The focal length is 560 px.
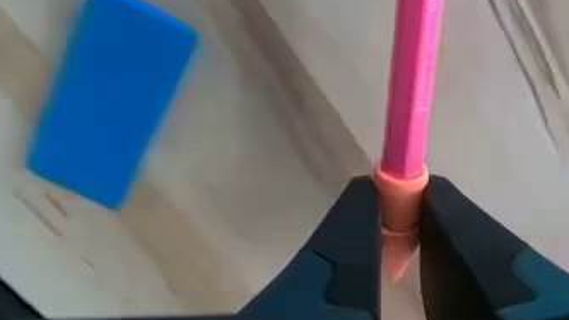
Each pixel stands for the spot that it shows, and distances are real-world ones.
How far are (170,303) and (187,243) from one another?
0.02 metres

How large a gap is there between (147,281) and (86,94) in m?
0.05

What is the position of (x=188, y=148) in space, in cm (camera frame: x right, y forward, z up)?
(-2.0, 12.4, 0.3)

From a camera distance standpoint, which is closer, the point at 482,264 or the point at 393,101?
the point at 482,264

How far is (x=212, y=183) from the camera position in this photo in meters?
0.13

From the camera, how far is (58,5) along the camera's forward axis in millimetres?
111

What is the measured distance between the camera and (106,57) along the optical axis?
0.11m

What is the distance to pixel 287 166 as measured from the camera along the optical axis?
0.405 ft

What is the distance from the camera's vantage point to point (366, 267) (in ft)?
0.23

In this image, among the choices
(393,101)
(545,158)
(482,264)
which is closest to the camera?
(482,264)

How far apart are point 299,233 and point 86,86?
5.6 centimetres

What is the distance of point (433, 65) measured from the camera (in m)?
0.09

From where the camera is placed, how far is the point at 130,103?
0.12 m

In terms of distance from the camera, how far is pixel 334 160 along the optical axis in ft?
0.40

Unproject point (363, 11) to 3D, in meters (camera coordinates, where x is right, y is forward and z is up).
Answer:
(0.015, 0.104, 0.029)

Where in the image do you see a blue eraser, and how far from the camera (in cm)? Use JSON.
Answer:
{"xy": [113, 94], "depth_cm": 11.6}

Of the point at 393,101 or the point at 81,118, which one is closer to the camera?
the point at 393,101
